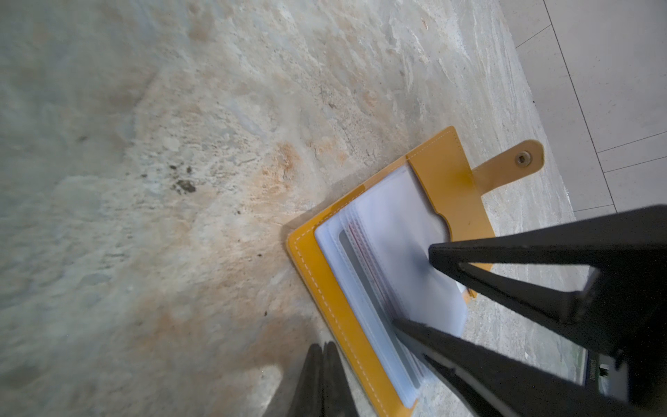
The photo places the surface at (x=273, y=361) at a depth of 0.09 m.
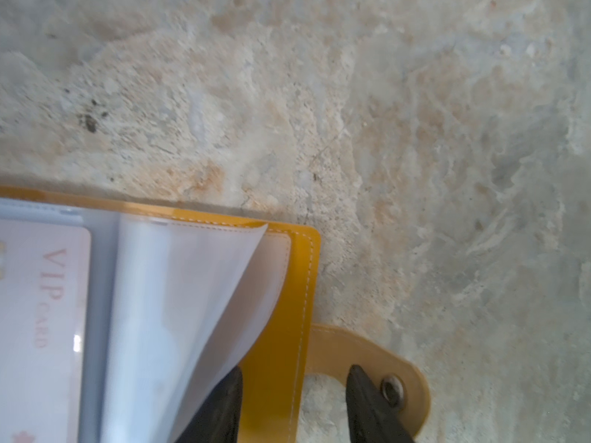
The photo places the surface at (x=188, y=106) at a depth of 0.10 m.
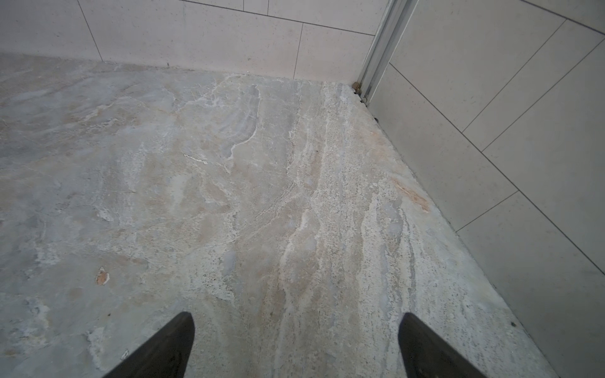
The photo places the surface at (x=259, y=20) at a depth of 0.34 m.
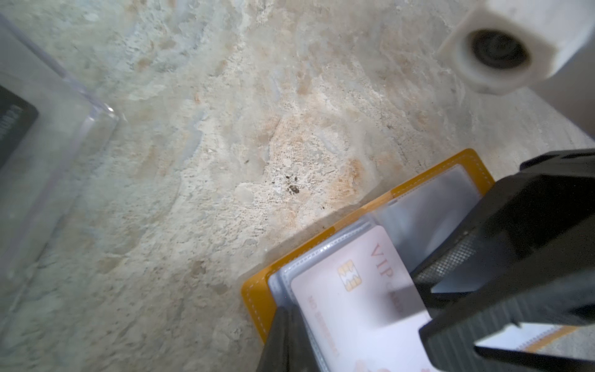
The photo places the surface at (x=230, y=354) at a depth of 0.09 m.
